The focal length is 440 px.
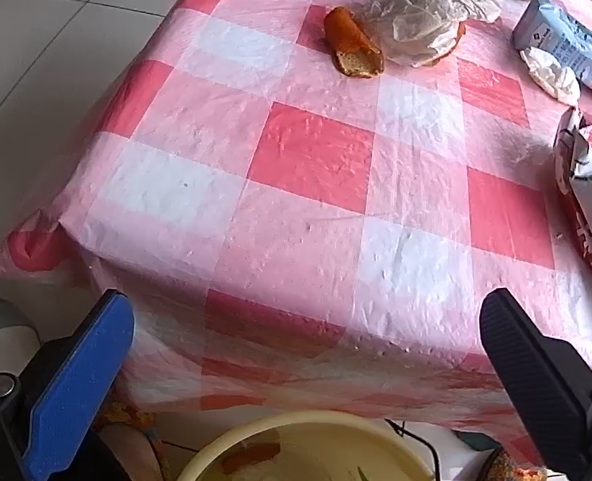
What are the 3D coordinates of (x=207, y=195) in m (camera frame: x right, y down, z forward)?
(-0.037, -0.018, 0.183)

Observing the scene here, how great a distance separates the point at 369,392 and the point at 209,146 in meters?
0.184

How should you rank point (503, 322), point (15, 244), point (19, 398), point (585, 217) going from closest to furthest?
point (19, 398) < point (503, 322) < point (15, 244) < point (585, 217)

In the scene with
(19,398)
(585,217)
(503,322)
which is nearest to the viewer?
(19,398)

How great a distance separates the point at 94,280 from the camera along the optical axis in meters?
0.180

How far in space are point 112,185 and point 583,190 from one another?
23.9cm

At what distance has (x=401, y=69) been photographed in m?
0.257

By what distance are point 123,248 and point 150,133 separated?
5.8 centimetres

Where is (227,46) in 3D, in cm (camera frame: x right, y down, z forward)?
(-4.0, -10.9, 23.0)

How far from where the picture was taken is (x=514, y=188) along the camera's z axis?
0.230 metres

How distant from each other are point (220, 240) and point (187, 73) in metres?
0.098

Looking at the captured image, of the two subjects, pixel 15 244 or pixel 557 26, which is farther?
pixel 557 26

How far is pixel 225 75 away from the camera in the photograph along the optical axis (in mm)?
219

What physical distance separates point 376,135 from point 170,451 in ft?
1.523

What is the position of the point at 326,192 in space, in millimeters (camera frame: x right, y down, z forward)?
(14, -22, 199)

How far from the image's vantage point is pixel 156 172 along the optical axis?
7.16 inches

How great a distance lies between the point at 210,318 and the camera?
0.188 meters

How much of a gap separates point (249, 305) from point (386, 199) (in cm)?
8.3

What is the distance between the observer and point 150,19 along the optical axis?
0.842 metres

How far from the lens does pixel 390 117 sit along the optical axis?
0.233 m

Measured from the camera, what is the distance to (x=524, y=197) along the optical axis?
0.229 metres

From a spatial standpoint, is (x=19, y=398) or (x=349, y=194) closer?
(x=19, y=398)

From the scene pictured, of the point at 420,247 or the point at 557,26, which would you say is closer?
the point at 420,247
